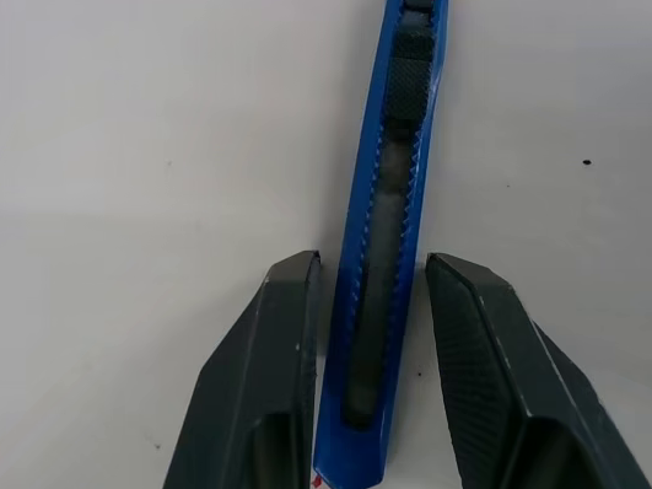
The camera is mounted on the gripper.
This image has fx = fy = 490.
Please tell me the depth of the surface at (249, 355) as seen from the camera. Measure in millimeters. Answer in JSON.
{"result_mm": 67}
Give me the range from the camera to the surface at (391, 44). Measure in millimeters. Answer in JSON.
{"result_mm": 104}
Distance from the surface at (388, 116) to the surface at (333, 129) in millimeters? Answer in JSON.
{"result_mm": 19}
How far back from the lens is the surface at (434, 16) in millimeters? Answer in JSON.
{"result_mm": 105}
need distance the surface at (249, 355) to the surface at (434, 16)
Measure in millimeters. Answer in JSON.
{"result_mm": 84}
